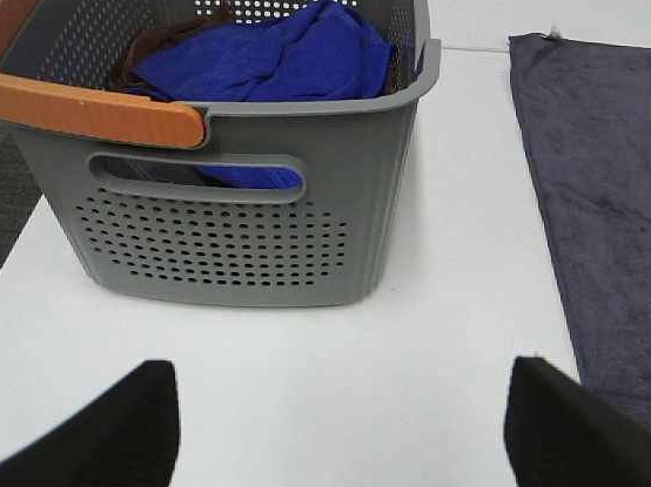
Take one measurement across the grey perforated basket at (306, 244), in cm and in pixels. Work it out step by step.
Real span ≈ 22.0 cm
Opposite edges: (21, 149), (405, 149)
Span in the image = 405 − 21 = 384 px
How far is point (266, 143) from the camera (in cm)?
30.7
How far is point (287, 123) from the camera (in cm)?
29.7
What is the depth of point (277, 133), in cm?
30.1
